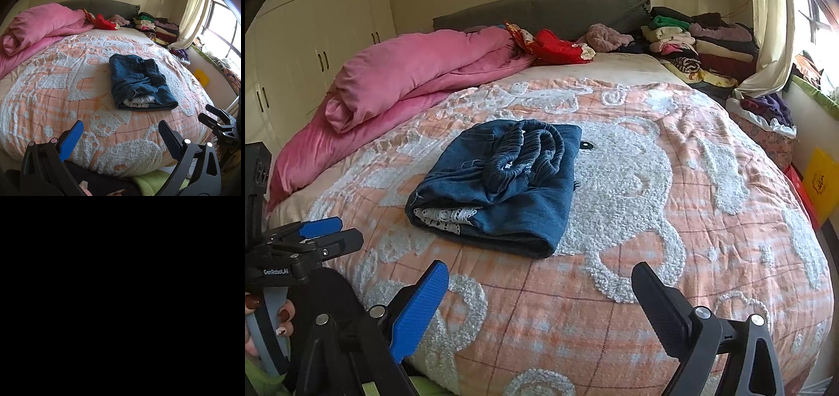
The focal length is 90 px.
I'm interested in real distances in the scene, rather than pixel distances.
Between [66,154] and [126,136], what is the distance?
136mm

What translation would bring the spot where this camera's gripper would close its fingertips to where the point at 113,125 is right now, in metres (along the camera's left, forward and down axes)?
(0.013, 0.053, 0.026)

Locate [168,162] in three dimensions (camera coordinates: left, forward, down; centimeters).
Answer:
(-13.2, 17.9, 18.0)

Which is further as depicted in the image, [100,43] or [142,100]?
[100,43]

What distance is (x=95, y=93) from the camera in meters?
0.22

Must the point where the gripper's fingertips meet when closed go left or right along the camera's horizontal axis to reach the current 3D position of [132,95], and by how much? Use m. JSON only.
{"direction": "right", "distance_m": 0.025}

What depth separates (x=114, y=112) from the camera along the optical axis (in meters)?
0.20

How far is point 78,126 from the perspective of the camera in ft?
0.30

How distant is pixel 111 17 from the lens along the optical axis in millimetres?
1305

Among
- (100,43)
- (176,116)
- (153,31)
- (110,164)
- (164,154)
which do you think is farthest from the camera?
(153,31)

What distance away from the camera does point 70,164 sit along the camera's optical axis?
12.9 centimetres

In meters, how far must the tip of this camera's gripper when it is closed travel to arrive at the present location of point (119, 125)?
0.06

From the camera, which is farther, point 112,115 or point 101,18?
point 101,18

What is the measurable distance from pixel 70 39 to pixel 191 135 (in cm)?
77.0

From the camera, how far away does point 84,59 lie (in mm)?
305

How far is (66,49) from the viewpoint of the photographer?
0.33 metres

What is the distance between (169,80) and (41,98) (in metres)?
0.43

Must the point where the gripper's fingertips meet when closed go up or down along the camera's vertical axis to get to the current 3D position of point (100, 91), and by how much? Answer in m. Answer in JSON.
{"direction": "up", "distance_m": 0.045}

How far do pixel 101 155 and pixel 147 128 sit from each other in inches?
4.53

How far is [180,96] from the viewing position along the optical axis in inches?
11.30

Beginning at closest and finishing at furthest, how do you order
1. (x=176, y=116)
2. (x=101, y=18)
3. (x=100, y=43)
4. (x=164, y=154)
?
(x=164, y=154) < (x=176, y=116) < (x=100, y=43) < (x=101, y=18)

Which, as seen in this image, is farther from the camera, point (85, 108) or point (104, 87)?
point (104, 87)

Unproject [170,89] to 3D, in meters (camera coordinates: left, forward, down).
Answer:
(-0.178, 0.294, -0.023)

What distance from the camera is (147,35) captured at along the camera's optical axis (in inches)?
53.36

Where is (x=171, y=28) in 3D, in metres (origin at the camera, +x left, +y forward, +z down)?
(-1.033, 1.287, -1.371)

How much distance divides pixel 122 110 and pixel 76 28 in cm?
77.0

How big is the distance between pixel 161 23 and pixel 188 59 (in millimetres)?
879
